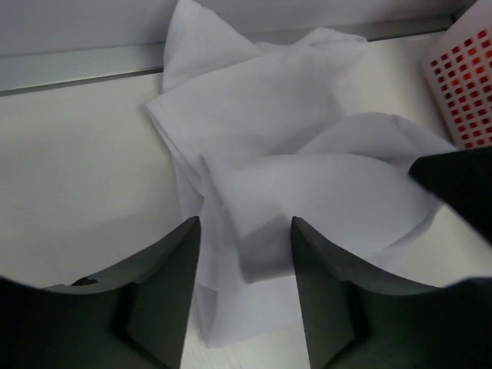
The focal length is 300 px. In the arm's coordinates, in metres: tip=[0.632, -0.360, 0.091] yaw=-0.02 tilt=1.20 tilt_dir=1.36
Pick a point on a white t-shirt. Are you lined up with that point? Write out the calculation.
White t-shirt: at (260, 116)
Going straight down, the gripper lands at: (232, 226)
Gap right in the picture ≈ 0.043 m
Gap up in the picture ≈ 0.095 m
Picture right, in the arm's axes = (cos(yaw), sin(yaw)) = (cos(-0.02), sin(-0.02)) = (1.000, -0.020)
Picture up, in the arm's axes = (-sin(yaw), cos(yaw)) = (0.020, 1.000)
Move = gap right × picture right + gap up × picture up = 0.043 × (1.000, -0.020) + 0.095 × (0.020, 1.000) = (0.045, 0.094) m
Goal = tip + move = (0.632, -0.360) + (0.045, 0.094) = (0.677, -0.266) m
Length of the move = √(0.045² + 0.094²) = 0.104 m
Lined up (within 0.02 m)? 0.104 ≥ 0.02, so no
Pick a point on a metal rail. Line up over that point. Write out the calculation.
Metal rail: at (78, 69)
Going straight down, the gripper lands at: (232, 226)
Gap right in the picture ≈ -0.084 m
Gap up in the picture ≈ 0.109 m
Picture right, in the arm's axes = (cos(yaw), sin(yaw)) = (cos(-0.02), sin(-0.02)) = (1.000, -0.020)
Picture up, in the arm's axes = (-sin(yaw), cos(yaw)) = (0.020, 1.000)
Move = gap right × picture right + gap up × picture up = -0.084 × (1.000, -0.020) + 0.109 × (0.020, 1.000) = (-0.082, 0.111) m
Goal = tip + move = (0.632, -0.360) + (-0.082, 0.111) = (0.550, -0.249) m
Length of the move = √((-0.082)² + 0.111²) = 0.138 m
Lined up before moving (within 0.02 m)? 0.138 ≥ 0.02, so no
